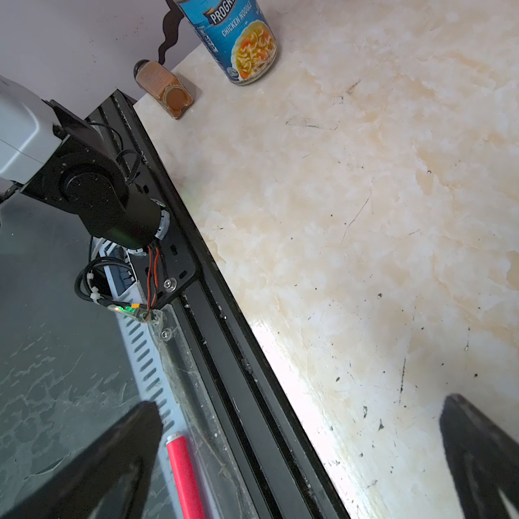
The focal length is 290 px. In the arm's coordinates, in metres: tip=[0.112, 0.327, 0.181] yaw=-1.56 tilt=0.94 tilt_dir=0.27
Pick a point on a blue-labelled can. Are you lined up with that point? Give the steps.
Blue-labelled can: pixel (232, 27)
Spot straight below the gripper: (364, 396)
Gap right in the image ≈ -0.112 m
Gap up in the image ≈ 0.387 m
Image right, in the arm's axes = (cos(yaw), sin(yaw)) = (cos(-1.56), sin(-1.56)) = (0.011, -1.000)
Image up, in the arm's axes = (-sin(yaw), cos(yaw)) = (1.000, 0.011)
Move = gap right · image right + gap up · image up = -0.112 · (0.011, -1.000) + 0.387 · (1.000, 0.011) = (0.386, 0.116) m
Goal = tip + move = (0.112, 0.327) + (0.386, 0.116) = (0.498, 0.443) m
Length of the move = √(0.386² + 0.116²) = 0.403 m
Lined up (within 0.02 m)? 0.403 ≥ 0.02, so no
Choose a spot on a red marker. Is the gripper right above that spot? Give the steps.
Red marker: pixel (177, 444)
Spot straight below the gripper: (364, 396)
Gap right in the image ≈ -0.166 m
Gap up in the image ≈ -0.035 m
Image right, in the arm's axes = (cos(yaw), sin(yaw)) = (cos(-1.56), sin(-1.56)) = (0.011, -1.000)
Image up, in the arm's axes = (-sin(yaw), cos(yaw)) = (1.000, 0.011)
Move = gap right · image right + gap up · image up = -0.166 · (0.011, -1.000) + (-0.035) · (1.000, 0.011) = (-0.037, 0.166) m
Goal = tip + move = (0.112, 0.327) + (-0.037, 0.166) = (0.075, 0.493) m
Length of the move = √((-0.037)² + 0.166²) = 0.170 m
Lined up (within 0.02 m)? 0.170 ≥ 0.02, so no
